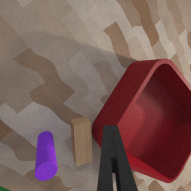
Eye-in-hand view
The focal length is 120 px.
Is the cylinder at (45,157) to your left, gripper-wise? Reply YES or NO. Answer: YES
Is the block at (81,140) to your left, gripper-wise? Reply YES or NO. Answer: YES
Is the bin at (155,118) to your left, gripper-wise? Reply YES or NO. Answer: NO
